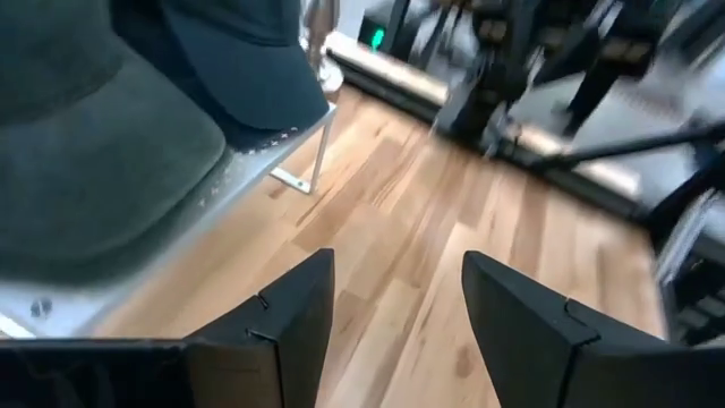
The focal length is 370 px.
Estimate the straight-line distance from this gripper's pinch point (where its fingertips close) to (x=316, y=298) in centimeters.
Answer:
3.6

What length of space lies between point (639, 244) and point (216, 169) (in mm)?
671

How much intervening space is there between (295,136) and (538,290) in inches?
12.25

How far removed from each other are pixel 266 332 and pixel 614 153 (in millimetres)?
685

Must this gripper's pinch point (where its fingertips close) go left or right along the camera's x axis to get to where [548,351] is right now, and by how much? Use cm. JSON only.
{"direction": "right", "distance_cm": 2.3}

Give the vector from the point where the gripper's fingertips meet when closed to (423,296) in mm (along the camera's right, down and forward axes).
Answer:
(59, 87, 326)

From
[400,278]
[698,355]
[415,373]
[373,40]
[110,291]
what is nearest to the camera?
[698,355]

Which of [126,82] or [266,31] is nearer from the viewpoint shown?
[126,82]

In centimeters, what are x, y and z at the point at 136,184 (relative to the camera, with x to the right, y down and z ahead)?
(-13.8, -1.4, 22.0)

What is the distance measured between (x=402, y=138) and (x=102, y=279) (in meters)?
0.51

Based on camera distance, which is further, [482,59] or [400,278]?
[482,59]

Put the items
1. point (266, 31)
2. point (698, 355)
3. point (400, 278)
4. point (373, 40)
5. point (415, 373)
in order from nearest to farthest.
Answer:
point (698, 355)
point (266, 31)
point (415, 373)
point (400, 278)
point (373, 40)

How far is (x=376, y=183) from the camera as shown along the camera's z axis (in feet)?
1.80

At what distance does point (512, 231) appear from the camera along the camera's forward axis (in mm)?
554

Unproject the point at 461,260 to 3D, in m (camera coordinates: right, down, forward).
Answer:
(0.129, 0.070, 0.489)

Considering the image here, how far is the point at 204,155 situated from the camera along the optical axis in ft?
0.81

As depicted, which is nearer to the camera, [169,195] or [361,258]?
[169,195]

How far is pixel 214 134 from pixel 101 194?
8.3cm

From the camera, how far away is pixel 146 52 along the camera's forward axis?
0.909 feet

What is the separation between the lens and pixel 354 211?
0.50 metres

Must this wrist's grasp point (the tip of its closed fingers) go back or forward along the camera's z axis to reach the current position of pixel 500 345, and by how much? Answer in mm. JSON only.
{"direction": "back", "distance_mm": 27}

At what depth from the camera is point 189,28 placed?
0.27 m

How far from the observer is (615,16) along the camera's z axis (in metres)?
0.34

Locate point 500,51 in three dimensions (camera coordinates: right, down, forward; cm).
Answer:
(16.3, -18.7, 43.9)

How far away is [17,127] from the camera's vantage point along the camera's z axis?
0.19 metres

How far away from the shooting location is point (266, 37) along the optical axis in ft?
1.01

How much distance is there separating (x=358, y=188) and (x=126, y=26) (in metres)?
0.33
